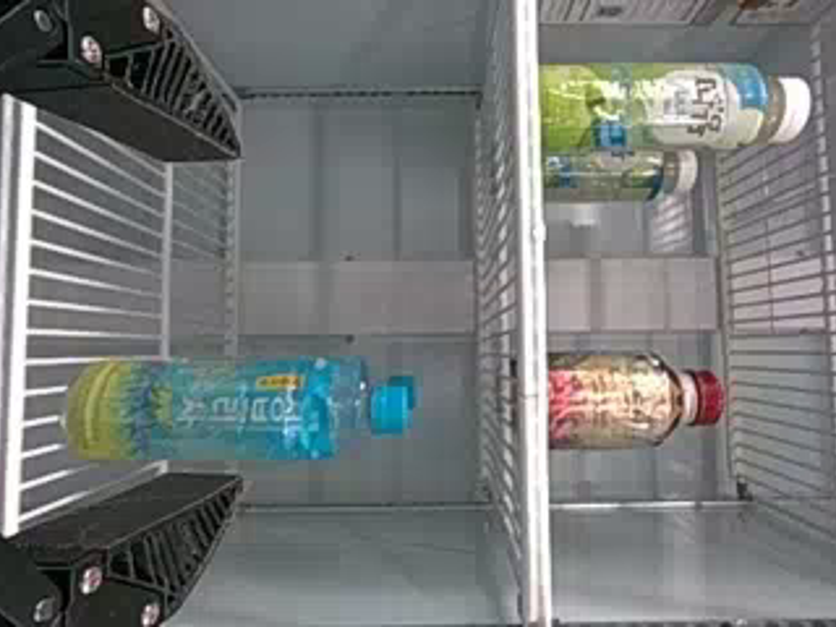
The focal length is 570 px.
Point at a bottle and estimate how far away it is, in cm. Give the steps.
Position in the image: (150, 411)
Endpoints: (66, 408), (411, 408)
Apparent size = 411 - 66 = 345 px
Real size ≈ 20.9 cm
Distance = focal length · real size / apparent size = 570 · 20.9 / 345 = 34.5 cm
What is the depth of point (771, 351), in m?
0.583
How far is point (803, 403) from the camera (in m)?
0.624
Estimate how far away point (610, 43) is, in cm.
54.9
